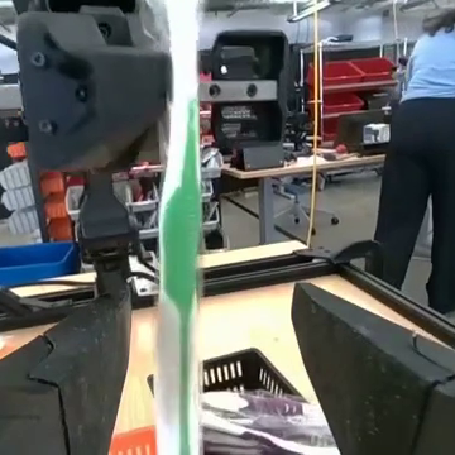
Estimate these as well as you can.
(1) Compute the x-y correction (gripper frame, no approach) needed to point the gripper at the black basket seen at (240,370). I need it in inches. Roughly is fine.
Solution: Shift 2 inches right and 8 inches down.
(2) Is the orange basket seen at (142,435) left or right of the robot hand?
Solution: Left, no doubt.
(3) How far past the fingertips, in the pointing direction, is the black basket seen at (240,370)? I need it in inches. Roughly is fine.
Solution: 9 inches or so.
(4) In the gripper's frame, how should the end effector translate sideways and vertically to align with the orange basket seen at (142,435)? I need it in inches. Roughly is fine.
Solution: It's 1 inch left and 8 inches down.
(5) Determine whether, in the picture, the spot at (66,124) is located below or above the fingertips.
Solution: The spot at (66,124) appears above the fingertips in the picture.
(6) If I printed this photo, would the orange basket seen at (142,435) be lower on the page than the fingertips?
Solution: Yes.
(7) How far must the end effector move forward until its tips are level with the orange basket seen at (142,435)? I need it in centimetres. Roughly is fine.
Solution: 14 centimetres forward.
